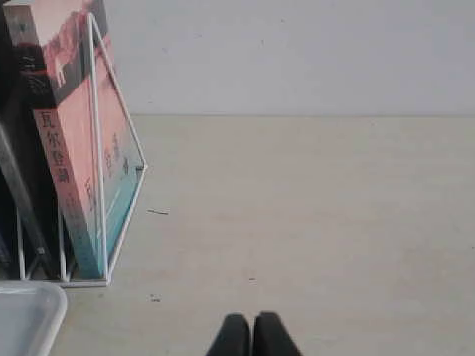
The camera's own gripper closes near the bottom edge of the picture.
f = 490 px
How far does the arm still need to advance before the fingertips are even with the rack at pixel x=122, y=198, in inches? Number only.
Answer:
13.7
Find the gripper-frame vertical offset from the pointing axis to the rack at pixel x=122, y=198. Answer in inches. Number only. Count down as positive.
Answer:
3.0
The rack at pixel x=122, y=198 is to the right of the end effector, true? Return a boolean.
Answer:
false
